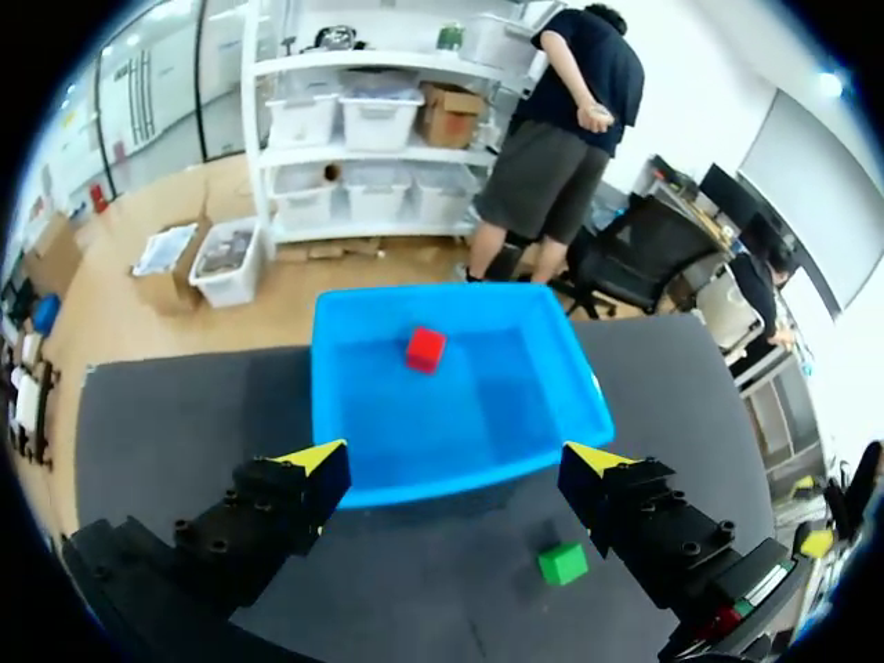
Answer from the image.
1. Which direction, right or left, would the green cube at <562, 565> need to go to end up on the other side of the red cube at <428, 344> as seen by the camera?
left
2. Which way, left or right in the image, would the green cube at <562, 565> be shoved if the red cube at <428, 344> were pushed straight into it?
right
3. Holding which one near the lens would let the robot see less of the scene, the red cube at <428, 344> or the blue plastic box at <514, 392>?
the blue plastic box
